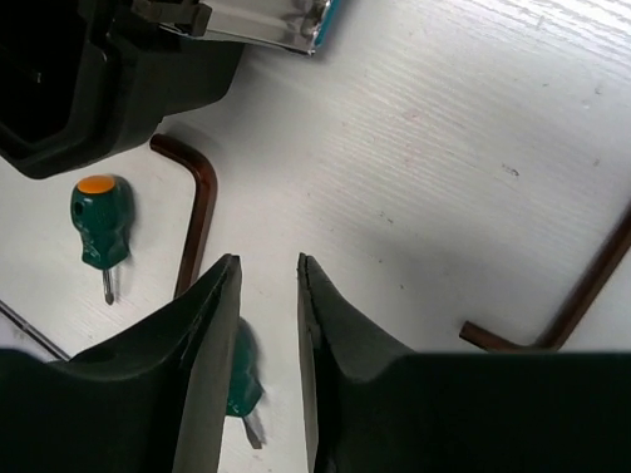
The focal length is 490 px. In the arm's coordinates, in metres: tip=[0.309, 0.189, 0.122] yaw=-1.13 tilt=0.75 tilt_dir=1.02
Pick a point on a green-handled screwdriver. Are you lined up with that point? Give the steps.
Green-handled screwdriver: pixel (100, 197)
Spot straight below the gripper: (376, 190)
Offset right in the picture ≈ -0.165 m
Offset up in the picture ≈ -0.019 m
Picture right, in the arm's axes = (cos(yaw), sin(yaw)) = (cos(-1.13), sin(-1.13)) = (0.427, -0.904)
Picture up, in the arm's axes = (-sin(yaw), cos(yaw)) = (0.904, 0.427)
Move = offset right · picture right + offset up · picture up = -0.165 · (0.427, -0.904) + (-0.019) · (0.904, 0.427) = (-0.088, 0.141) m
New position = tip + move = (0.309, 0.189) + (-0.088, 0.141) = (0.221, 0.330) m
Length of the move = √((-0.088)² + 0.141²) = 0.166 m
Lined up (within 0.02 m)? 0.166 ≥ 0.02, so no
